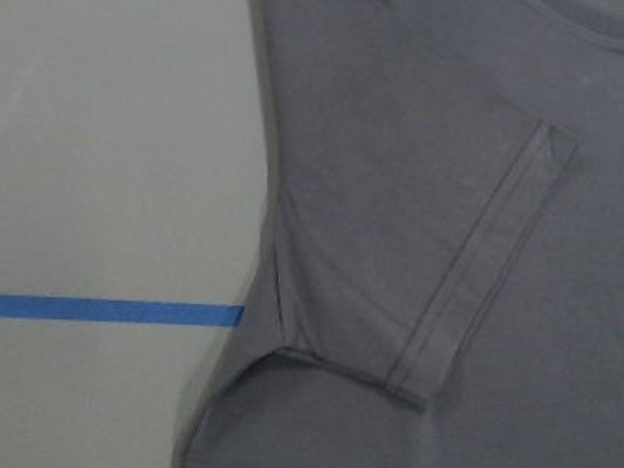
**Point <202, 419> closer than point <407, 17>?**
Yes.

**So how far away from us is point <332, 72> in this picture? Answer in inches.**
16.2 inches.

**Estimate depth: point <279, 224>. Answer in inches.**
14.9 inches.

